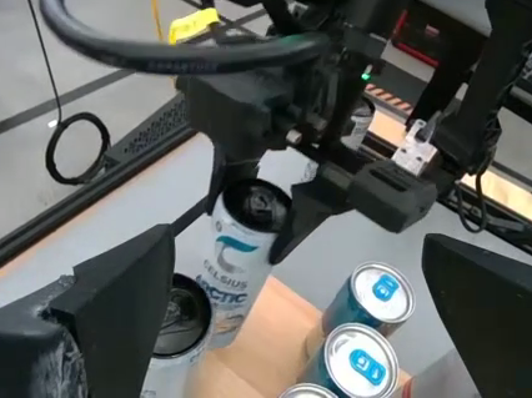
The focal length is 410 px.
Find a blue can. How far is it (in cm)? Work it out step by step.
Position in the image: (374, 300)
Edges: (335, 299), (413, 299)
Size in pixels = 413 - 335 = 78 px
Physical size ≈ 6.1 cm
Depth = focal length * physical size / size in pixels = 410 * 6.1 / 78 = 32.1 cm
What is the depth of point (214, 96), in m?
0.191
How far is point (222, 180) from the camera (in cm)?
28.1
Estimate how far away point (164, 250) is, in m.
0.097
